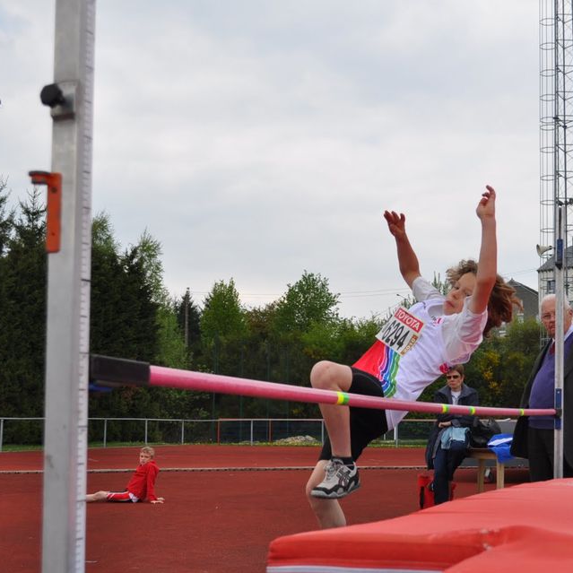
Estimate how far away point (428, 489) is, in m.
7.262
